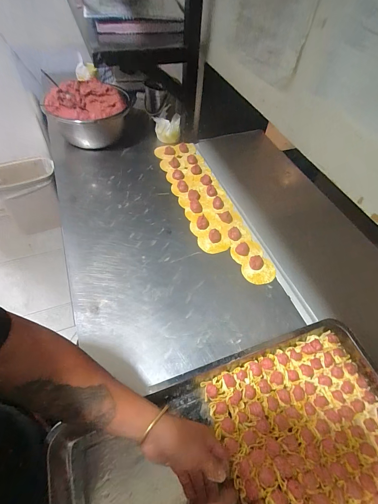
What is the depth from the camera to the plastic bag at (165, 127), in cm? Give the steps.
Opposite edges: (175, 113), (175, 143)
Physical span across the line of sight ≈ 10.9 cm
Span in pixels = 143 − 113 = 30 px
Focal length ≈ 260 px
Distance from the camera = focal length × physical span / span in pixels = 260 × 10.9 / 30 = 94.5 cm
